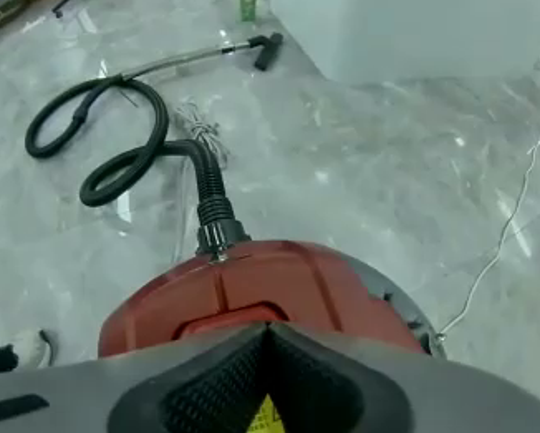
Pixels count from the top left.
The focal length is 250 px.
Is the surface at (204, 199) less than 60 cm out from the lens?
yes

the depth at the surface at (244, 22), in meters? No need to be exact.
The surface at (244, 22) sits about 1.08 m away.

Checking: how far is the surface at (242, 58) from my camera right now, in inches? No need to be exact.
It's about 36 in away.

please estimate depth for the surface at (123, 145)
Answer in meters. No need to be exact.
Its depth is about 0.72 m.

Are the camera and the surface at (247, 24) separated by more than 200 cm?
no

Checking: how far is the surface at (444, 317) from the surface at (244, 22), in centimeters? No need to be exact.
It comes to 148 cm.

